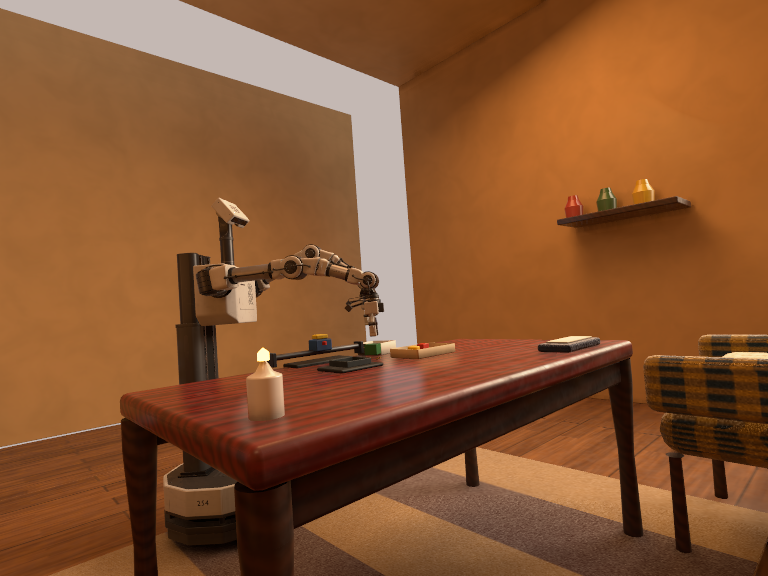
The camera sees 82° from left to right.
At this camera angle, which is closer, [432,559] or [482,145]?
[432,559]

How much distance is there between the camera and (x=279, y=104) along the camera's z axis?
5819 mm

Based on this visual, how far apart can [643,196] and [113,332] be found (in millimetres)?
4908

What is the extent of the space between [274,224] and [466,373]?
4.813m

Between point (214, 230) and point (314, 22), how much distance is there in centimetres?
243.7

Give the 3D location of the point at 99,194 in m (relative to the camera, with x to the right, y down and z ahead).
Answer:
(-2.797, -0.919, 4.361)

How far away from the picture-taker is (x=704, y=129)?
130.91 inches

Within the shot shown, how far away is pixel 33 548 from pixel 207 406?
1.728m

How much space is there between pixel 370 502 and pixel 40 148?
431.4 centimetres

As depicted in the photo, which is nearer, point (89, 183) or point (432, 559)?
point (432, 559)

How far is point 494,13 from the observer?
435.9cm

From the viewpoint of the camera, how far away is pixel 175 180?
4.857 m

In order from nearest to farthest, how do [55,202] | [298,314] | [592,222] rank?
[592,222] < [55,202] < [298,314]

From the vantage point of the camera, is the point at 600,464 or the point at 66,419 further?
the point at 66,419

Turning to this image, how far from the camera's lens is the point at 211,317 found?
195.1 centimetres

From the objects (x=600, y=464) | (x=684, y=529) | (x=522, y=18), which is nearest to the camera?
(x=684, y=529)

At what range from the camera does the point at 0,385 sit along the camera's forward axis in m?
3.762

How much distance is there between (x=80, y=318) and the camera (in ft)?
13.708

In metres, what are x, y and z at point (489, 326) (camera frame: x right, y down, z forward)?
(1.133, 0.414, 4.765)

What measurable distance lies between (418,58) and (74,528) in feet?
16.858

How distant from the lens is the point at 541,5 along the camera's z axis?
4246 millimetres

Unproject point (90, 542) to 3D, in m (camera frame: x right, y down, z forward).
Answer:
(-1.310, 1.136, 1.981)

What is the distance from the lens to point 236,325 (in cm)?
519.6
